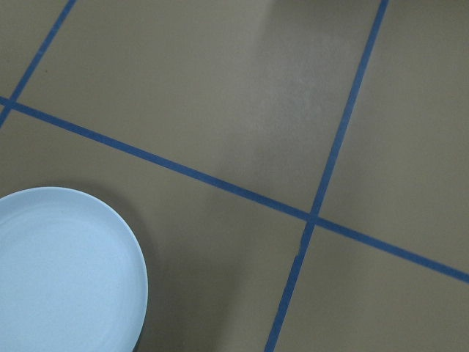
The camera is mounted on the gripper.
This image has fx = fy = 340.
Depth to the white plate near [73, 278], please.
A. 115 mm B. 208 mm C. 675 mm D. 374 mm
D. 374 mm

